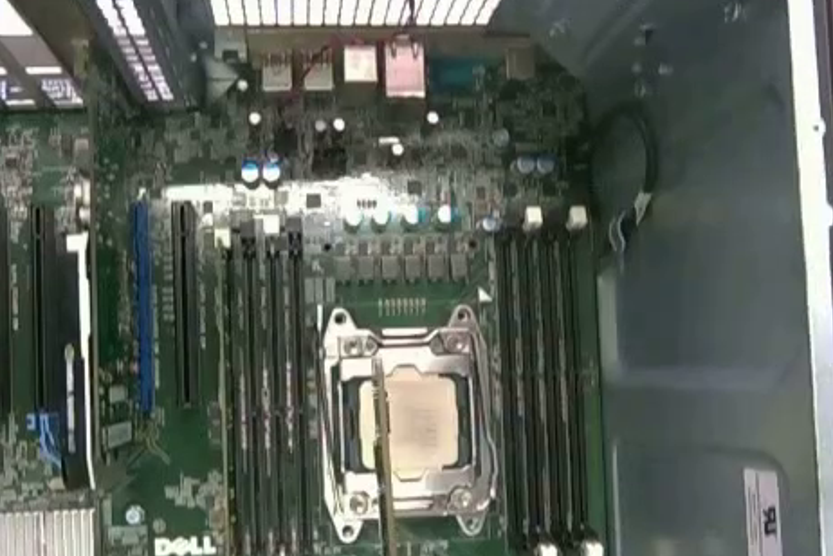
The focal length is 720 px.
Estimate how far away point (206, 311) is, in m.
0.315
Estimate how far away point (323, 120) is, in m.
0.319
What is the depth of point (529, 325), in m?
0.325
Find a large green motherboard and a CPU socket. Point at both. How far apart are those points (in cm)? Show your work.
Large green motherboard: pixel (291, 237), depth ~ 31.0 cm
CPU socket: pixel (442, 454), depth ~ 31.4 cm
Gap in the image plane ~ 11.5 cm
Depth gap = 31.4 - 31.0 = 0.4 cm
Distance = sqrt(gap in the image plane**2 + depth gap**2) = sqrt(11.5**2 + 0.4**2) = 11.5 cm
